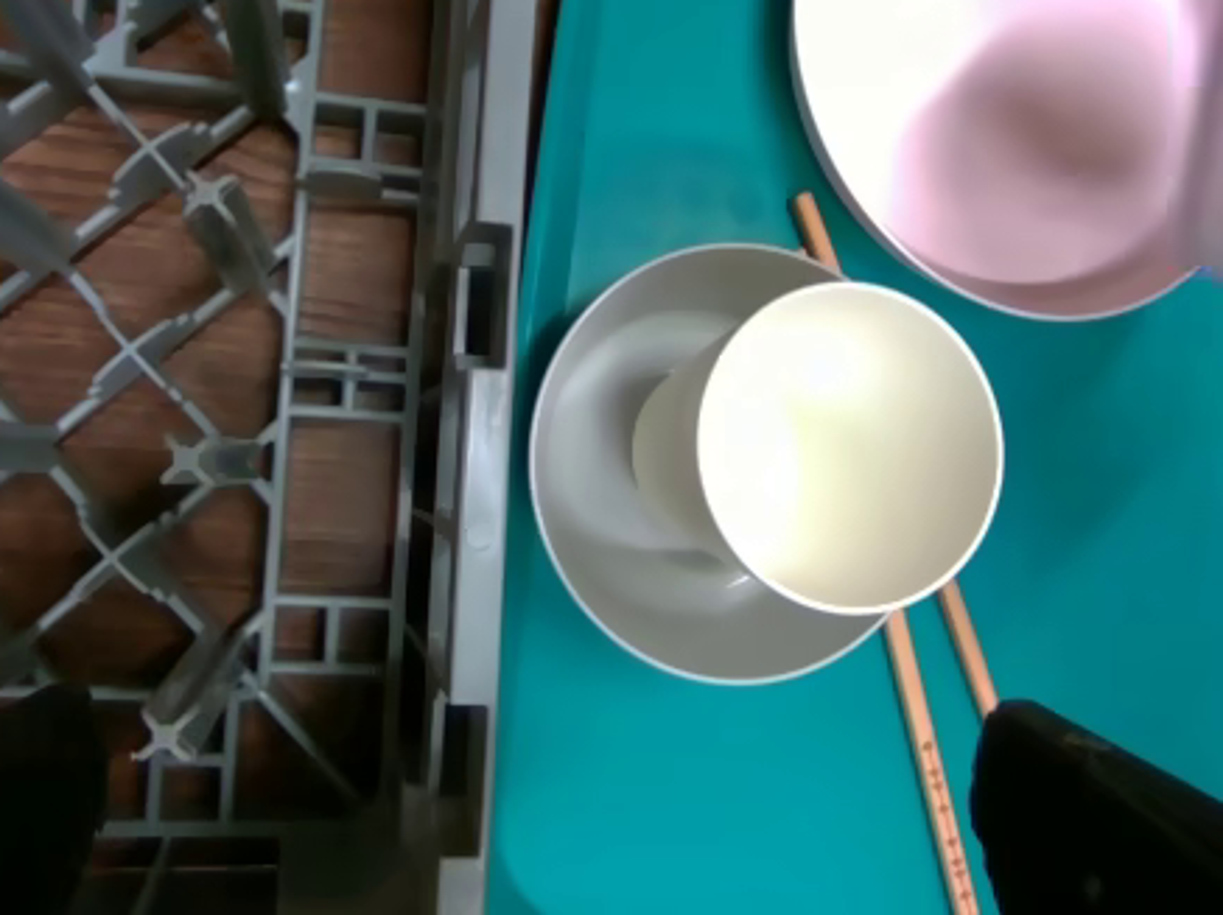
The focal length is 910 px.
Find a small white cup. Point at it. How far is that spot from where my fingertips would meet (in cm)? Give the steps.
Where the fingertips would meet: at (534, 736), depth ≈ 9.5 cm
Small white cup: at (815, 435), depth ≈ 21.6 cm
Ahead = object depth − fingertip depth = 21.6 − 9.5 = 12.1 cm
Right of the fingertips ≈ 6.6 cm
Down from the fingertips ≈ -2.9 cm
Total distance = √(ahead² + right² + down²) = √(12.1² + 6.6² + (-2.9)²) = 14.1 cm
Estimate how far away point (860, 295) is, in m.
0.211
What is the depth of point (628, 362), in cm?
28.8
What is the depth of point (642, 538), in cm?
28.8
